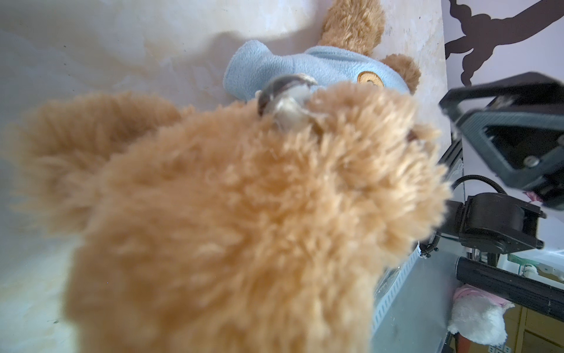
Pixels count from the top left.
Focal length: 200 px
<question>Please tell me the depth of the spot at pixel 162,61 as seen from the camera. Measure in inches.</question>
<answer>5.6 inches.</answer>
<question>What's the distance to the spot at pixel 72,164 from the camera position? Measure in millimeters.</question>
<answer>64 millimeters.</answer>
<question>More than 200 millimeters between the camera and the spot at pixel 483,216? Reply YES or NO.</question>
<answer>YES.</answer>
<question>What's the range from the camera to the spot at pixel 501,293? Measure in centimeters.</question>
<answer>54.2 centimeters.</answer>
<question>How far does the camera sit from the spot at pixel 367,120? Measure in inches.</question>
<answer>2.2 inches.</answer>
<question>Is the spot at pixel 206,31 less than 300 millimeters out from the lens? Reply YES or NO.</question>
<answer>YES.</answer>
